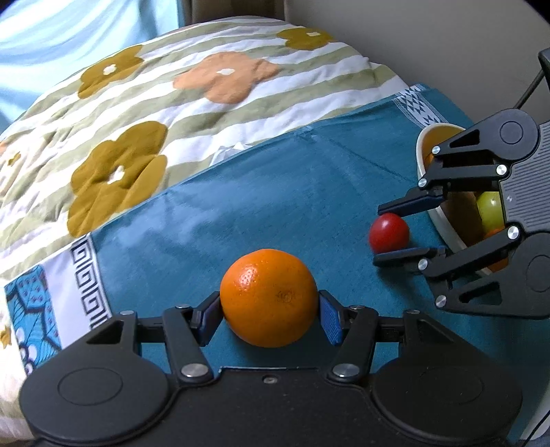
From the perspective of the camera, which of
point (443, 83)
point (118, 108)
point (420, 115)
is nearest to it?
point (420, 115)

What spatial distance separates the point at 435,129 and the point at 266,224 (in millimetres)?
217

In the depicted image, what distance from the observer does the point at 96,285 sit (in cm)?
17.1

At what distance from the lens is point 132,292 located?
172 mm

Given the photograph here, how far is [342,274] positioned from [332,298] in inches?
2.42

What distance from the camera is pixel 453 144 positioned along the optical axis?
0.135m

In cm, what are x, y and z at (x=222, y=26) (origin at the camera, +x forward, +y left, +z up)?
(73.3, 18.6, 82.6)

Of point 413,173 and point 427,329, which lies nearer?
point 427,329

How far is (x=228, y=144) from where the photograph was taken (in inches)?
19.41

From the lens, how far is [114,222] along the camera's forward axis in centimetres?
19.7

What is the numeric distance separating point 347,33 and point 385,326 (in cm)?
118.4

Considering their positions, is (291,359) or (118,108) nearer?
(291,359)

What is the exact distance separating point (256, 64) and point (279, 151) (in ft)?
1.899

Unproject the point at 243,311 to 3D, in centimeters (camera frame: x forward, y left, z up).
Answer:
(12.5, 1.4, -3.7)

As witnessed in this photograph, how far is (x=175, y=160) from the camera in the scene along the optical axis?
17.68 inches

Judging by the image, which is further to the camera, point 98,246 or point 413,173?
point 413,173

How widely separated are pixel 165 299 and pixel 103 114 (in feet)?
2.128

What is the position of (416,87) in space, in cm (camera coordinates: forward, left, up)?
(32.2, -24.4, 25.3)

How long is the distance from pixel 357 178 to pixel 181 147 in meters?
0.379

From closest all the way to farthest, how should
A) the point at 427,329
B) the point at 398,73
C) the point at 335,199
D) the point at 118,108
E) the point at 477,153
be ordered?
1. the point at 427,329
2. the point at 477,153
3. the point at 335,199
4. the point at 118,108
5. the point at 398,73

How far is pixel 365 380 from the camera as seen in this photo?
0.191 ft

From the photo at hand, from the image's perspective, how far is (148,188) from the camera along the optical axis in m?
0.428

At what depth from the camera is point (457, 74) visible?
0.542 metres
